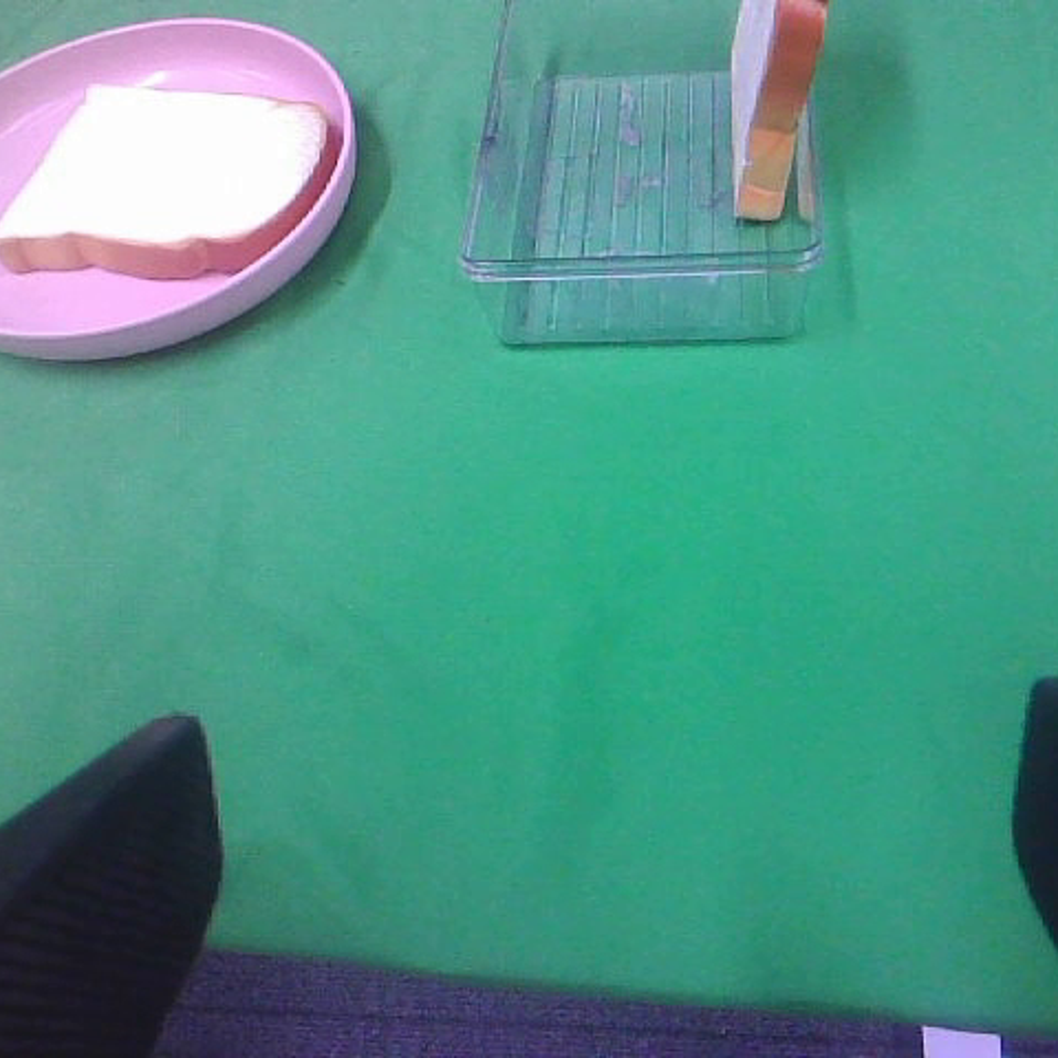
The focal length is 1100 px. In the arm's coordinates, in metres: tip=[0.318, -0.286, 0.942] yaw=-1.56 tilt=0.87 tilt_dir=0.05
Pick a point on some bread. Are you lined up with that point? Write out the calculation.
Bread: at (157, 186)
Going straight down, the gripper lands at: (612, 970)
Offset right in the image ≈ -0.187 m
Offset up in the image ≈ 0.303 m
Image right, in the arm's axes = (cos(yaw), sin(yaw)) = (cos(-1.56), sin(-1.56)) = (0.011, -1.000)
Image up, in the arm's axes = (-sin(yaw), cos(yaw)) = (1.000, 0.011)
Move = offset right * image right + offset up * image up = -0.187 * (0.011, -1.000) + 0.303 * (1.000, 0.011) = (0.301, 0.190) m
Goal = tip + move = (0.318, -0.286) + (0.301, 0.190) = (0.619, -0.096) m
Length of the move = sqrt(0.301^2 + 0.190^2) = 0.356 m
Lined up (within 0.02 m)? 0.356 >= 0.02, so no
